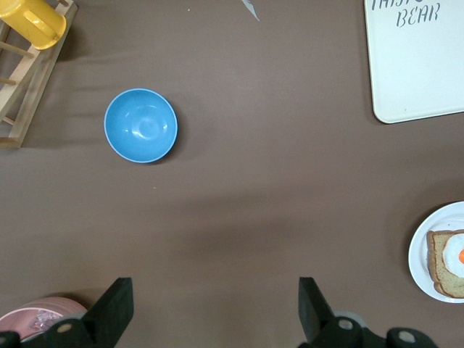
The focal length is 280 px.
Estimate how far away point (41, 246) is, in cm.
59.9
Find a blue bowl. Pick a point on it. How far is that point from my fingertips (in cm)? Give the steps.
Where the fingertips would meet: at (216, 283), depth ~ 16.4 cm
Blue bowl: at (141, 121), depth ~ 55.3 cm
Forward = object depth - fingertip depth = 55.3 - 16.4 = 38.9 cm
Right of the fingertips ~ -17.4 cm
Down from the fingertips ~ -17.2 cm
Distance = sqrt(forward**2 + right**2 + down**2) = sqrt(38.9**2 + (-17.4)**2 + (-17.2)**2) = 46.0 cm
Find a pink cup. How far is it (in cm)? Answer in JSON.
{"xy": [19, 320], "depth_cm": 58.6}
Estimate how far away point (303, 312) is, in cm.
13.9
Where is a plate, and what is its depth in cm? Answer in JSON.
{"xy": [448, 217], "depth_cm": 57.6}
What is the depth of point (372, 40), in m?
0.538
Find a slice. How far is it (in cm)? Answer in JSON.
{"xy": [448, 284], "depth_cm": 55.3}
